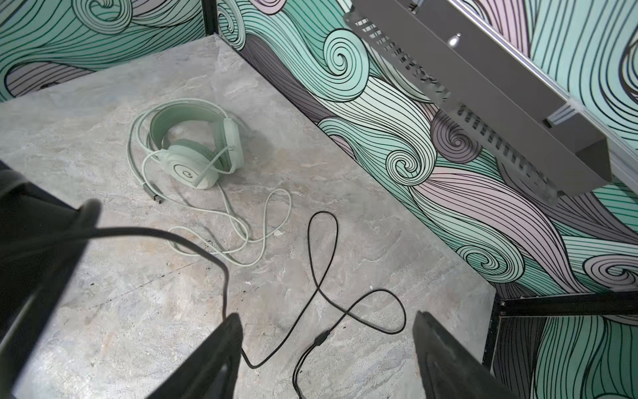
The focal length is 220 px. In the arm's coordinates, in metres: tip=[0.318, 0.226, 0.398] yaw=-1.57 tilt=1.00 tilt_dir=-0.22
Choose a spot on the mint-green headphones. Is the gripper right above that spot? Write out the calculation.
Mint-green headphones: at (193, 152)
Going straight down, the gripper lands at: (258, 325)
Error right in the picture ≈ -0.161 m
Error up in the picture ≈ 0.268 m
Picture right, in the arm's axes = (cos(yaw), sin(yaw)) = (cos(-1.57), sin(-1.57)) = (0.001, -1.000)
Picture up, in the arm's axes = (-sin(yaw), cos(yaw)) = (1.000, 0.001)
Move = error right * picture right + error up * picture up = -0.161 * (0.001, -1.000) + 0.268 * (1.000, 0.001) = (0.268, 0.161) m
Target = tip + move = (0.318, 0.226) + (0.268, 0.161) = (0.586, 0.387) m
Distance to move = sqrt(0.268^2 + 0.161^2) = 0.313 m
Lined up (within 0.02 m)? 0.313 >= 0.02, so no
